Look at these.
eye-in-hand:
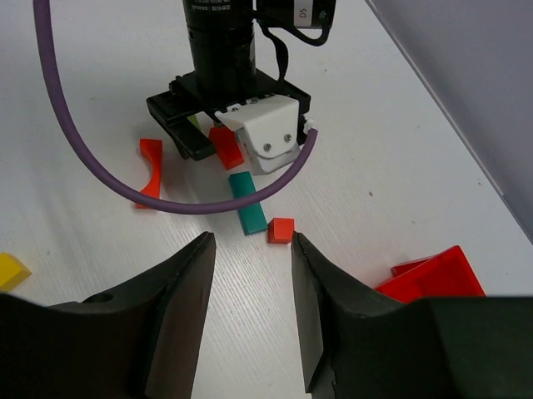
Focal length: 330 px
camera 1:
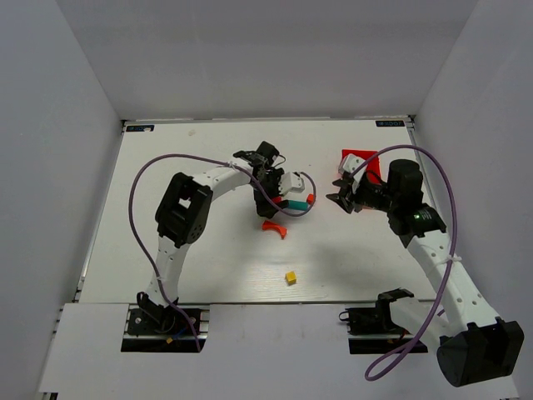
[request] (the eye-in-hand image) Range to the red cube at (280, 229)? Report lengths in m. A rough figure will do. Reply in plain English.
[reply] Roughly 0.37 metres.
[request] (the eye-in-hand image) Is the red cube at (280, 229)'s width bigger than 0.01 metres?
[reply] yep
